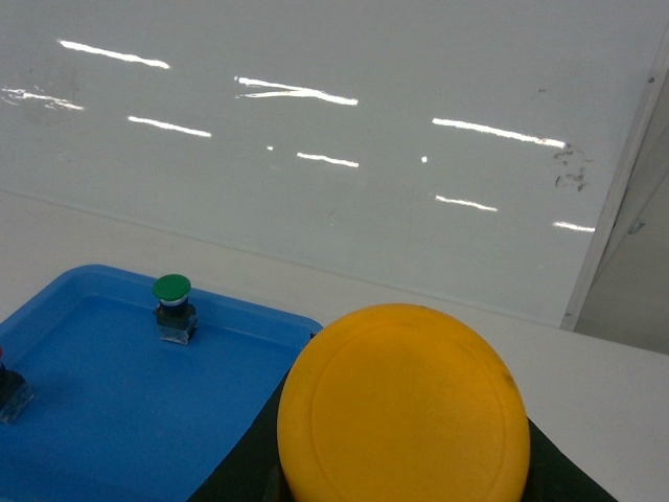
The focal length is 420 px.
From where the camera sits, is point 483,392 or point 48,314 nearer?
point 483,392

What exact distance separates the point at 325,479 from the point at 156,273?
55.2cm

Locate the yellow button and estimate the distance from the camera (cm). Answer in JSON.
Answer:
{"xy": [405, 406], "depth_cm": 6.8}

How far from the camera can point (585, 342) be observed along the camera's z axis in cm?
56.6

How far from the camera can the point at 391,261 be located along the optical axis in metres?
0.61

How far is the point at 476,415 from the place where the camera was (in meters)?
0.07

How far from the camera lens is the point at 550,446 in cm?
6.9

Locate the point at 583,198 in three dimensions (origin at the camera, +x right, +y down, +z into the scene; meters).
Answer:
(0.329, -0.085, 0.559)

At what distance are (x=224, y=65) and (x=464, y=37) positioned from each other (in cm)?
32.3

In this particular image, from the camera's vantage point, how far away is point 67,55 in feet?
2.00

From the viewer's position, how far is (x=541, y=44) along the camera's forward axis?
52.0cm

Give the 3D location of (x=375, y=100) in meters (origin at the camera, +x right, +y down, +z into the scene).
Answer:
(0.048, -0.216, 0.560)

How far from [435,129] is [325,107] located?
15.2 centimetres

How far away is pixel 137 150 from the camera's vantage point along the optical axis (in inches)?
24.71

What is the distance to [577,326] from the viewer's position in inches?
23.79

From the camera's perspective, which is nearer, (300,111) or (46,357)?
(46,357)

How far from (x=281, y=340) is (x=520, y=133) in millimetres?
408

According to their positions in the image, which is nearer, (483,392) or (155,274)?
(483,392)
